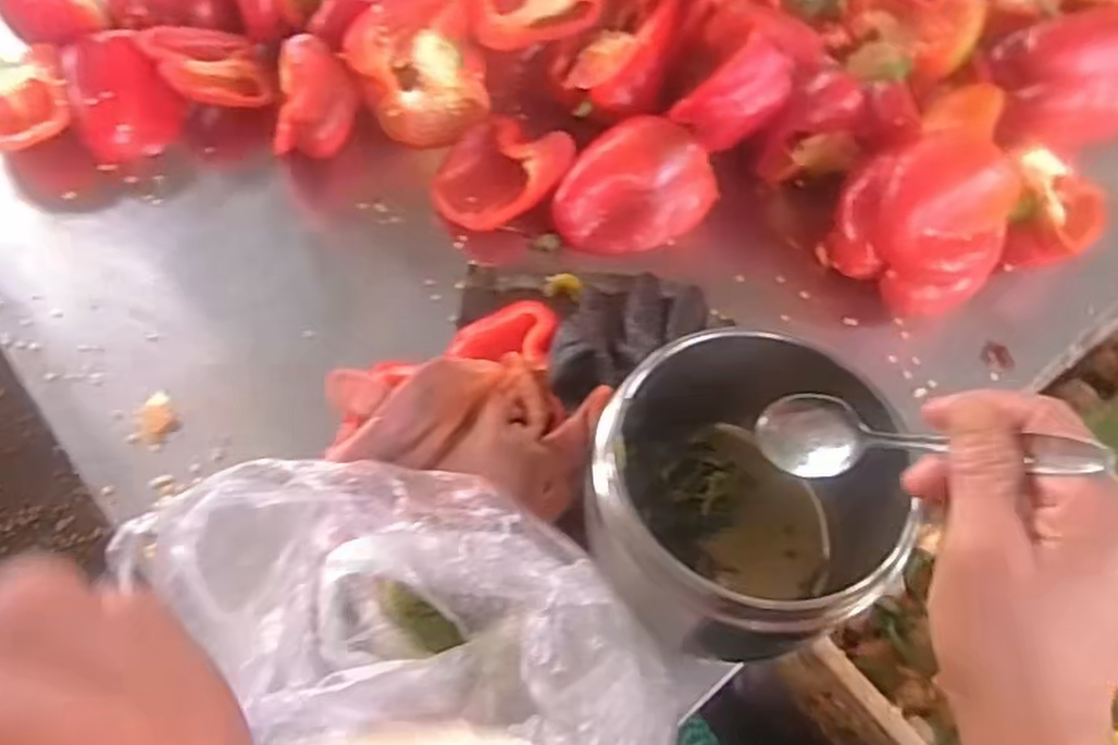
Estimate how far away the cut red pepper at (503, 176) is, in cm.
61.0
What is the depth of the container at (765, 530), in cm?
43.1
